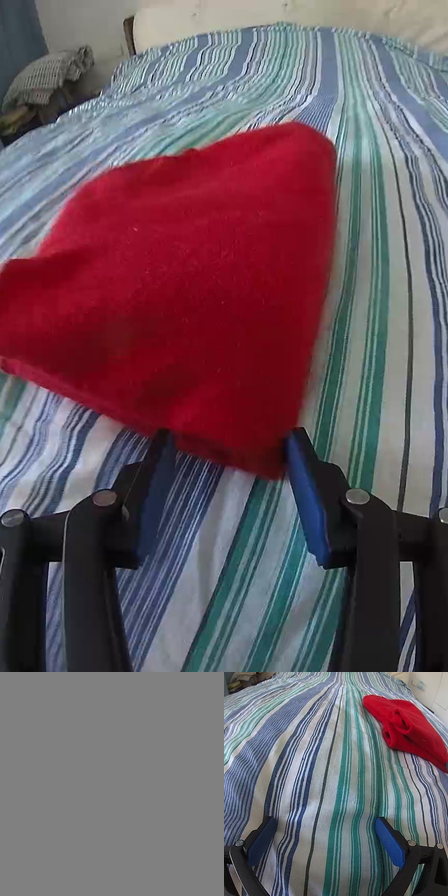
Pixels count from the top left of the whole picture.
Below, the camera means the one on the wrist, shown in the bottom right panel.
Weighing the red garment at [405, 722] against the spot at [339, 831] for camera distance, the nearer is the spot at [339, 831].
Weighing the spot at [240, 818] against the spot at [419, 756] for camera distance, the nearer is the spot at [240, 818].
Weighing the spot at [273, 715] against the spot at [339, 778] for camera distance, the nearer is the spot at [339, 778].
Weighing the spot at [298, 751] against the spot at [282, 858] for camera distance, the nearer is the spot at [282, 858].
